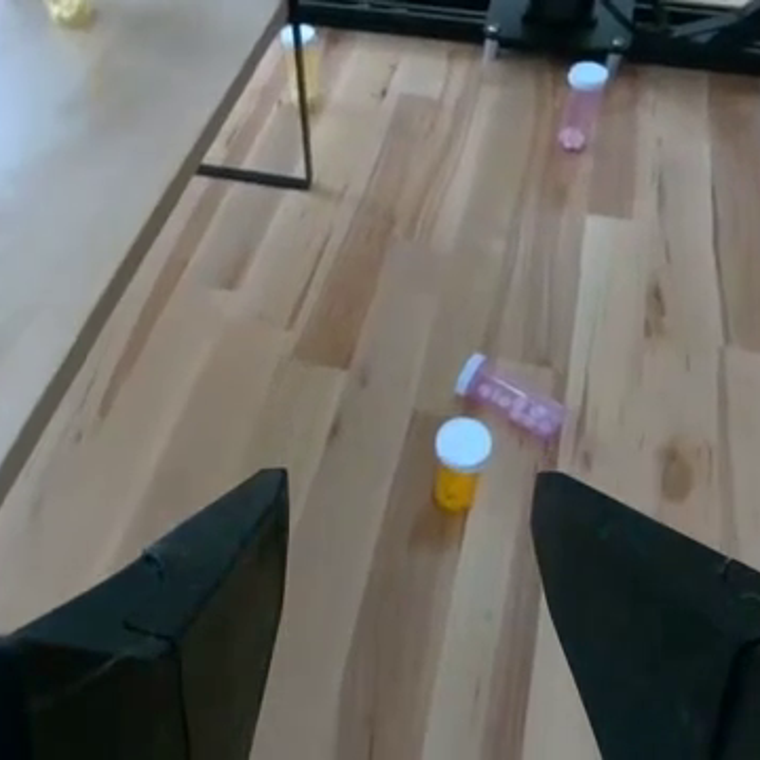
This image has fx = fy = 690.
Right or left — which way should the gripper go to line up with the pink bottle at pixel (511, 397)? right
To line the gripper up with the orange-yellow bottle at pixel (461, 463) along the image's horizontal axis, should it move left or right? right
